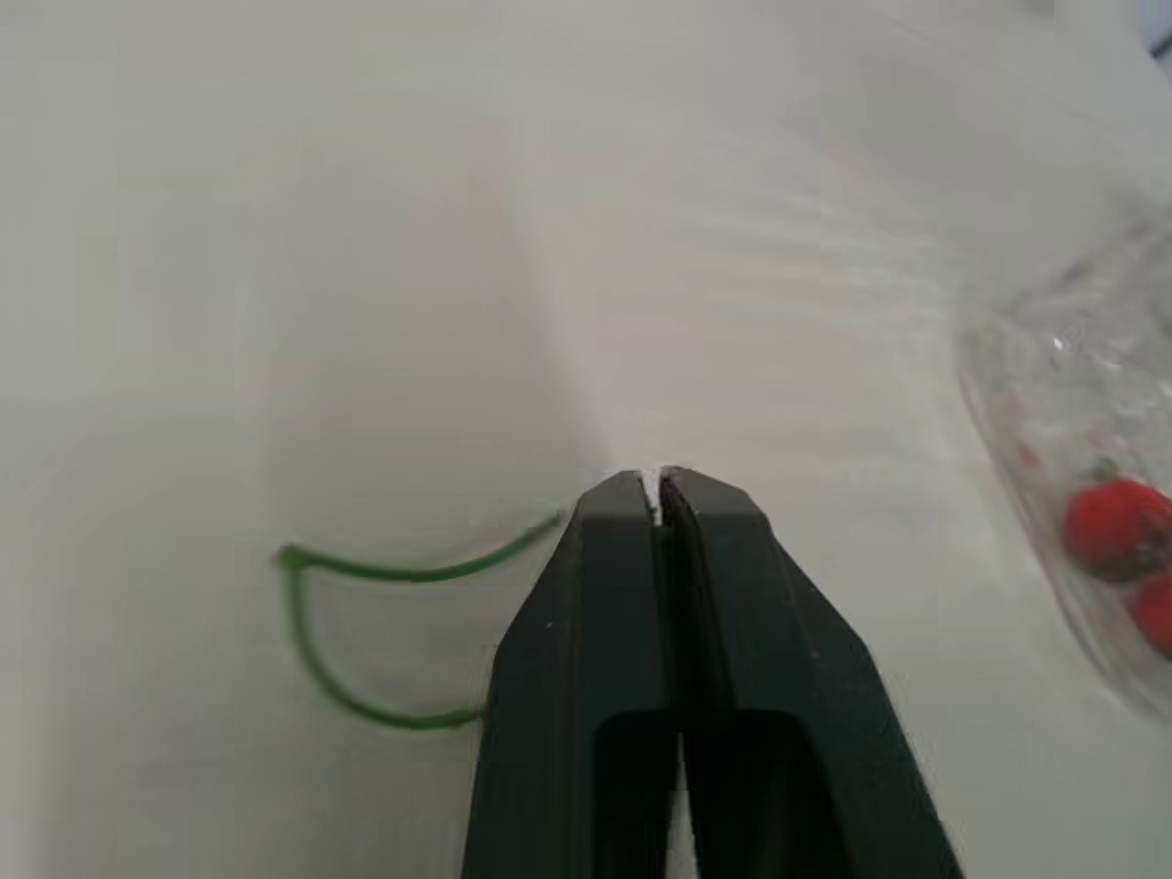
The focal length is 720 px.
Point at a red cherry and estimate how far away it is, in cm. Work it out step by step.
Location: (1117, 522)
Endpoints: (1117, 478), (1117, 583)
Size in the image = 583 - 478 = 105 px
True size ~ 3.2 cm
Distance = focal length * true size / size in the image = 720 * 3.2 / 105 = 21.9 cm
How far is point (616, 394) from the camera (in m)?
0.156
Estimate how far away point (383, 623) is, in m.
0.108
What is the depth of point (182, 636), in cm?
9.6
